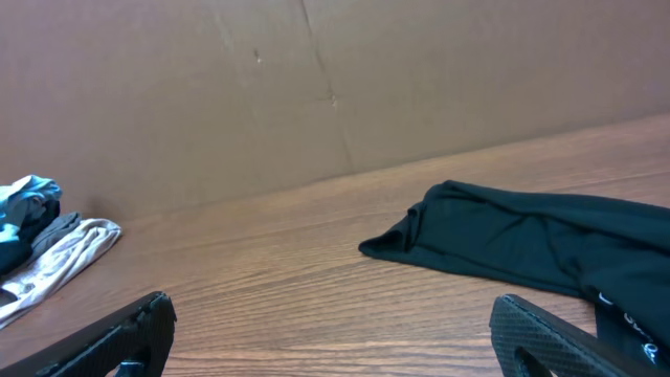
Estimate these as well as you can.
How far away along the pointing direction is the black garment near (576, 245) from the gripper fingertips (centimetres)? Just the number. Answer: 18.6
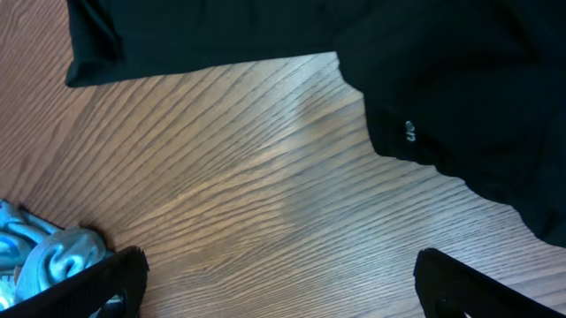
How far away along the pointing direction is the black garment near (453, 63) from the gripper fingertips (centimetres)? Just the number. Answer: 6.4
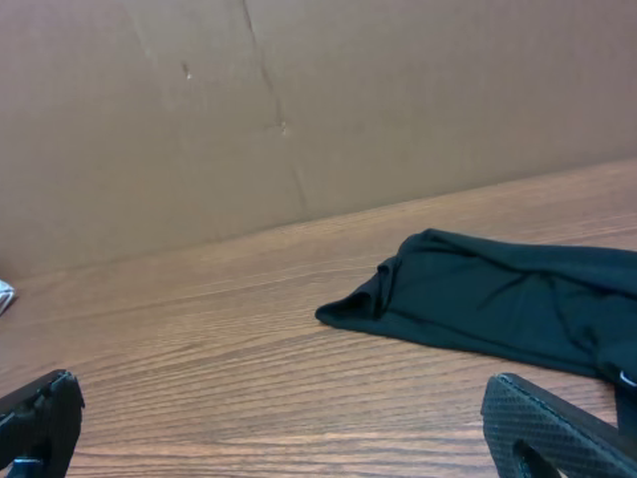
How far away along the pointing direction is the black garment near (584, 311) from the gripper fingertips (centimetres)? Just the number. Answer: 18.9
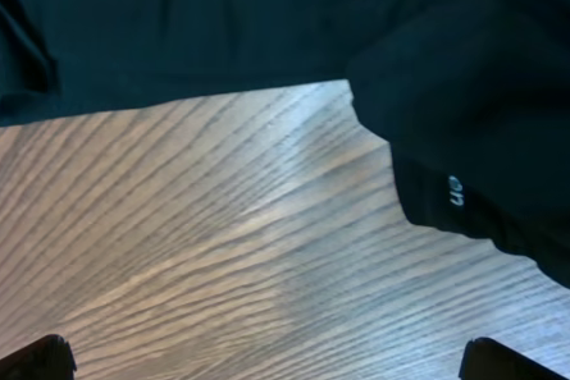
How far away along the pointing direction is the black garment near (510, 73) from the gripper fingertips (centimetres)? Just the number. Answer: 6.6
